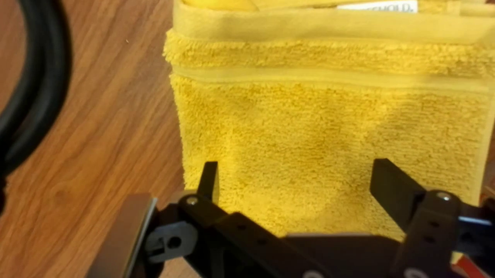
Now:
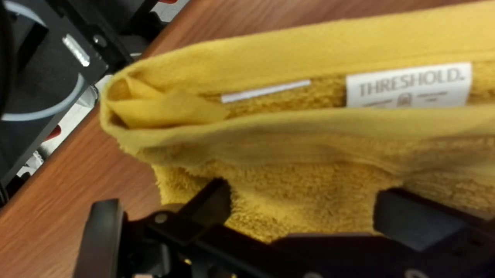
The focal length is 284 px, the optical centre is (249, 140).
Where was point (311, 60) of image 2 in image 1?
out of view
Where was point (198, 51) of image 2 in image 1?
out of view
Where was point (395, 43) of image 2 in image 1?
out of view
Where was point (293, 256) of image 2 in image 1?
on the gripper
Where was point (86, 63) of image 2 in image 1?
out of view
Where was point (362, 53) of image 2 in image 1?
out of view
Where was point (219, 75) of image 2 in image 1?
out of view
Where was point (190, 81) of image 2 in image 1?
out of view
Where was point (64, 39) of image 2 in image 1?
out of view
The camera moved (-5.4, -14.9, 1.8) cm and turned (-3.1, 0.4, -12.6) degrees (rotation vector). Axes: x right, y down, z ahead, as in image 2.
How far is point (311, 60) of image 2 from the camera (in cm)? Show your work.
Same point in image 1: out of view, so can't triangulate
Depth by eye ≈ 11.6 cm
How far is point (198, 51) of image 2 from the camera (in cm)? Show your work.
Same point in image 1: out of view, so can't triangulate
Depth by eye ≈ 11.8 cm
